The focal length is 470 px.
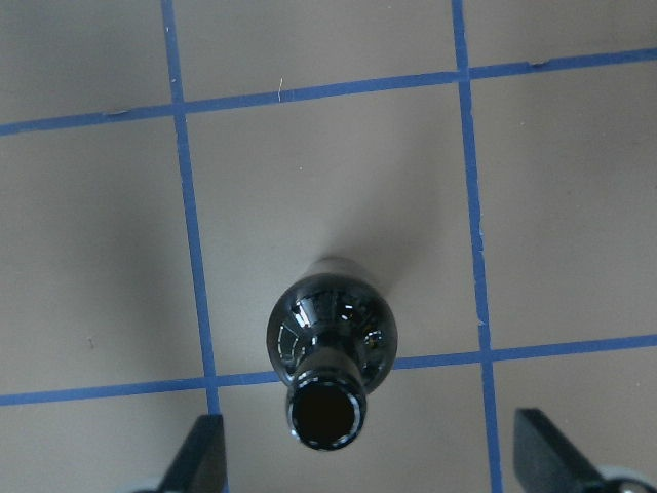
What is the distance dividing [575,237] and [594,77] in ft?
0.437

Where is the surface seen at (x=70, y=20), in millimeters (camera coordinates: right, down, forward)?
(-226, -191, 402)

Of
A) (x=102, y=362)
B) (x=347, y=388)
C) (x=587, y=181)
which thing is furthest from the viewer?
(x=102, y=362)

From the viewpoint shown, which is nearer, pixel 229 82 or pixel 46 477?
pixel 229 82

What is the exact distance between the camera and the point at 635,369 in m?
0.405

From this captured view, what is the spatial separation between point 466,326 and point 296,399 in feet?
0.896

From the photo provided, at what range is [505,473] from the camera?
41.4 centimetres

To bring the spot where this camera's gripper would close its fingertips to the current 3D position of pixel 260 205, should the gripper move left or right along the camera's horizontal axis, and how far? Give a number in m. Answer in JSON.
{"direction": "left", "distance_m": 0.075}

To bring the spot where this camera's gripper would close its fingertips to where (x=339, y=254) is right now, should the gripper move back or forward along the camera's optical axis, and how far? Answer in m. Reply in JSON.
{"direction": "forward", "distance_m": 0.248}

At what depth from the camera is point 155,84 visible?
1.323ft

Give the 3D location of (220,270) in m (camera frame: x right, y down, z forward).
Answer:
(-0.099, 0.024, 0.412)

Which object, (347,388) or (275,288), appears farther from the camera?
(275,288)

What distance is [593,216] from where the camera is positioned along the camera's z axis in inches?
15.66

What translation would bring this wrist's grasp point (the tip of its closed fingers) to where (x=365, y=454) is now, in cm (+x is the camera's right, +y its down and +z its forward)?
(1.7, 12.6, 25.9)

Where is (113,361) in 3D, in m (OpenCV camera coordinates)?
(-0.197, 0.105, 0.421)

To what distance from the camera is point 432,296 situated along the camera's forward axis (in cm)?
40.7

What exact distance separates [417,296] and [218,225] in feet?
0.597

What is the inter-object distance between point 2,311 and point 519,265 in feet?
1.498

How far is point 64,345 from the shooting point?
1.384ft

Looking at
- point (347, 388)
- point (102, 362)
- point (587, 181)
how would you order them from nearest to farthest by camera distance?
point (347, 388) < point (587, 181) < point (102, 362)

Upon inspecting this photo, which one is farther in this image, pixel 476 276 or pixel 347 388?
pixel 476 276

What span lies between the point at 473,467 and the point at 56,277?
1.324ft

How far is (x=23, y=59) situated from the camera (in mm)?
406

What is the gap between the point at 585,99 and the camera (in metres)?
0.392

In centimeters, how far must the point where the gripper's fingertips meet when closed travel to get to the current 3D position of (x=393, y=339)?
9.6

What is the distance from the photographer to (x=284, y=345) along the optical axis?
24.1 centimetres

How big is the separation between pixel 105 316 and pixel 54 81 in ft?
0.683
